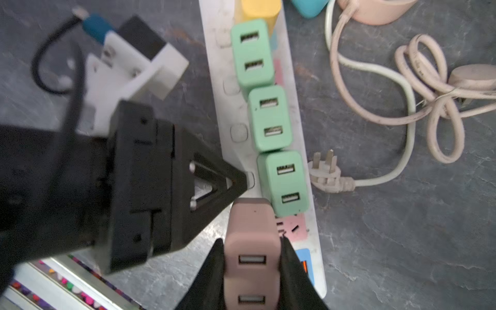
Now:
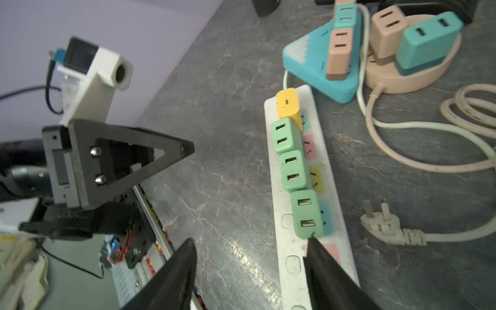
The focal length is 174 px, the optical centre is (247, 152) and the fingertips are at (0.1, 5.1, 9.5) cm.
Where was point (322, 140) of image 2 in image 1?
[291, 71]
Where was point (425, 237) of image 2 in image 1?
[354, 184]
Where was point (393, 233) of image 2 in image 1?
[333, 184]
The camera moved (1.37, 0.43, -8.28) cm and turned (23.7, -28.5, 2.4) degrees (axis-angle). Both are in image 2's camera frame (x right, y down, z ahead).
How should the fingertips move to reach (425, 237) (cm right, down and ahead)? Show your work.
Match in image 1: (354, 184)
Lens distortion: small
Without the rotation = (354, 184) rotated by (-23.7, 28.5, -2.4) degrees = (638, 331)
Parallax in x = 638 - 425 = 213 px
Pixels from centre = 638 - 247 = 391 px
Depth = (focal length · move right - pixels from centre · move ahead) / parallax = (174 · 1.37 - 391 · (-8.28)) / 213 = (238.38 - (-3237.48)) / 213 = 3475.86 / 213 = 16.3 cm
Right of the camera ≈ 16.7 cm
Down from the camera ≈ 7.5 cm
From the fingertips = (right, down, depth) - fingertips = (16.7, 7.5, 16.3) - (0.1, 5.1, 9.5) = (16.6, 2.4, 6.8) cm
Is that point where the fingertips would close? no
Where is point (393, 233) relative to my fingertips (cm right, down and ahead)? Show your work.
Match in image 1: (333, 184)
Lens distortion: small
Without the rotation = (333, 184) rotated by (-23.7, 28.5, -2.4) degrees = (558, 317)
Parallax in x = 558 - 393 = 165 px
Pixels from centre = 558 - 247 = 311 px
Depth = (focal length · move right - pixels from centre · move ahead) / parallax = (174 · 1.37 - 311 · (-8.28)) / 165 = (238.38 - (-2575.08)) / 165 = 2813.46 / 165 = 17.1 cm
Right of the camera ≈ 14.4 cm
Down from the camera ≈ 7.5 cm
From the fingertips = (right, down, depth) - fingertips = (14.4, 7.5, 17.1) - (0.1, 5.1, 9.5) = (14.3, 2.4, 7.6) cm
Is that point where the fingertips would close? no
